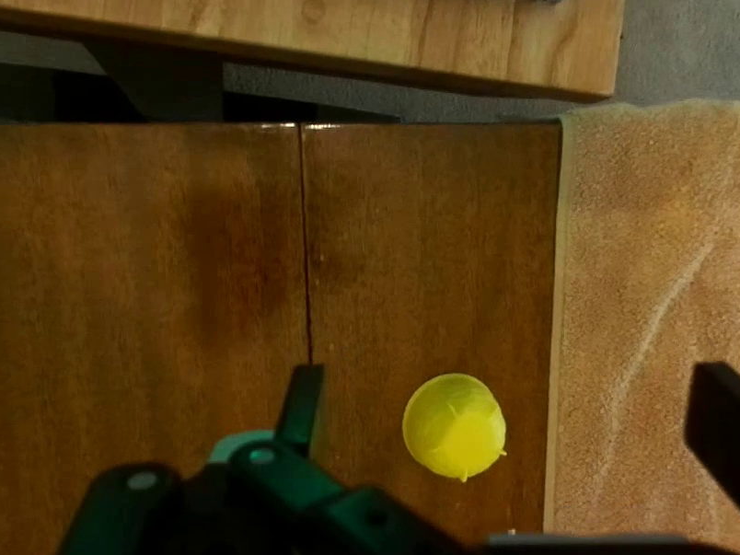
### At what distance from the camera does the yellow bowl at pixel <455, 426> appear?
Around 36.1 cm.

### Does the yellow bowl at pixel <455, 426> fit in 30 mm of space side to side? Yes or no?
No.

